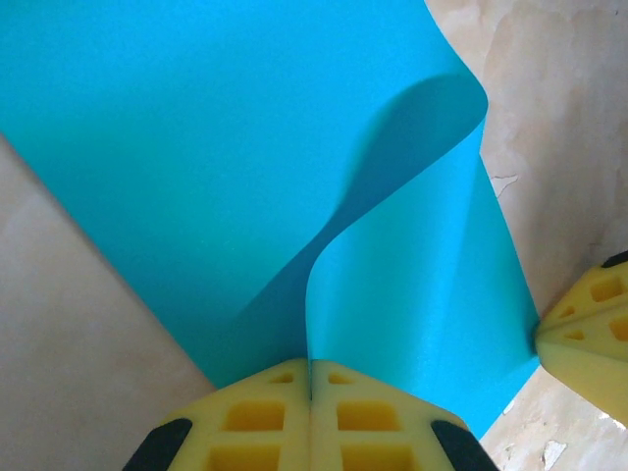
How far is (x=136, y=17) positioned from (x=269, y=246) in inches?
2.01

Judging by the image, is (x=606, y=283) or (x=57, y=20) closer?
(x=57, y=20)

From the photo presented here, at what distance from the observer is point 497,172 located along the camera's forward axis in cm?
12.0

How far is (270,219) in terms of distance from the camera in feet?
0.283

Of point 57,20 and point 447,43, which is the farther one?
point 447,43

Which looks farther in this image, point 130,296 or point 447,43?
point 447,43

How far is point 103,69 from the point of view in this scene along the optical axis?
0.225 feet

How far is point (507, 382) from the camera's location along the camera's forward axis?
0.135 m

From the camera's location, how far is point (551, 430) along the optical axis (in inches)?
5.99

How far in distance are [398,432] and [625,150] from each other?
6.40 inches

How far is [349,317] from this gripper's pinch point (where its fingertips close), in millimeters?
18

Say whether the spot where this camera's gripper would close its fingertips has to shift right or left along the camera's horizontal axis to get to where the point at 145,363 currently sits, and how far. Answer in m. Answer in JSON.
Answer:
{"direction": "left", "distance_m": 0.034}

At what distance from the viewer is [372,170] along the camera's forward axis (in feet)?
0.319

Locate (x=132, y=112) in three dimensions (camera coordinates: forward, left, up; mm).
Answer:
(71, 33, 24)

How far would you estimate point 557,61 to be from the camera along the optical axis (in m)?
0.129

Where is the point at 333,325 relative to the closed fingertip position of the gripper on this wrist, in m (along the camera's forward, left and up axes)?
(0.002, -0.006, 0.013)

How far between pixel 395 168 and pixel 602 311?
3.34 inches

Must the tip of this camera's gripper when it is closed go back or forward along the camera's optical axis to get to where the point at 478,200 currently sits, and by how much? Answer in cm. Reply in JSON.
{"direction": "forward", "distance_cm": 2.4}

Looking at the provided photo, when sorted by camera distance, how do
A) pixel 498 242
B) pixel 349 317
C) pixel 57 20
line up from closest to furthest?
1. pixel 57 20
2. pixel 349 317
3. pixel 498 242

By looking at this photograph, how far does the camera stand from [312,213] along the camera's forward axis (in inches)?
3.59

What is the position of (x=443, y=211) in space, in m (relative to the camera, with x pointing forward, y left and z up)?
(0.107, -0.038, 0.008)

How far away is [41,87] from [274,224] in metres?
0.049

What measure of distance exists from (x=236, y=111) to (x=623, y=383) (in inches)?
5.00

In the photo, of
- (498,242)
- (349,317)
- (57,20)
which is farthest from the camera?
(498,242)

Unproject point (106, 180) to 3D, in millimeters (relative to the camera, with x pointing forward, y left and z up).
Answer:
(71, 37, 11)

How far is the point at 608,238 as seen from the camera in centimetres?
15.7

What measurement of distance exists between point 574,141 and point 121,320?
0.156 meters
